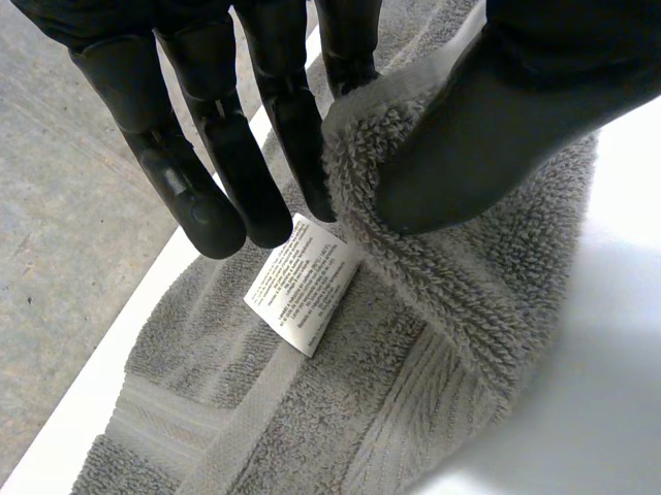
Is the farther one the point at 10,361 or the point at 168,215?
the point at 168,215

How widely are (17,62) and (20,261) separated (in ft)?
0.807

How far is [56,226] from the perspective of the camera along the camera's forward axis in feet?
1.708

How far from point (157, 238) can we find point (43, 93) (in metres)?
0.229

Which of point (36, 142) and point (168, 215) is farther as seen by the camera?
point (168, 215)

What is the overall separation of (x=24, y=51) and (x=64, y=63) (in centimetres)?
4.1

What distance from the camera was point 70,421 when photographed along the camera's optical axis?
1.491ft

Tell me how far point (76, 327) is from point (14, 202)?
0.174 metres

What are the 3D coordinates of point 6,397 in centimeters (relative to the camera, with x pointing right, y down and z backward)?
(-39.8, 18.0, -49.3)

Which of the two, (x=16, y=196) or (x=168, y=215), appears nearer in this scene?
(x=16, y=196)

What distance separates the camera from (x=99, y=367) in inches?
19.31

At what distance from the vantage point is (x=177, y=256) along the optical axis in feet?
1.721

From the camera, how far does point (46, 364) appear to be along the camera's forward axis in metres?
0.516

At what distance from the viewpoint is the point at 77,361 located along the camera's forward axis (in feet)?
1.755

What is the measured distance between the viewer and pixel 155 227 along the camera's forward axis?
1.938 ft

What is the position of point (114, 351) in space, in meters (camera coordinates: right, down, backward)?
(-0.264, 0.122, -0.489)

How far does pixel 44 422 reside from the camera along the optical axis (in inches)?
20.20

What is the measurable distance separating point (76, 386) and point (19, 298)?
0.131 m

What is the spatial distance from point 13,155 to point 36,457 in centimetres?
36.3

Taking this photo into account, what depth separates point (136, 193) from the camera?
0.577 meters

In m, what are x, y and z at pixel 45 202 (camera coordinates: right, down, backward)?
(-0.365, -0.062, -0.514)
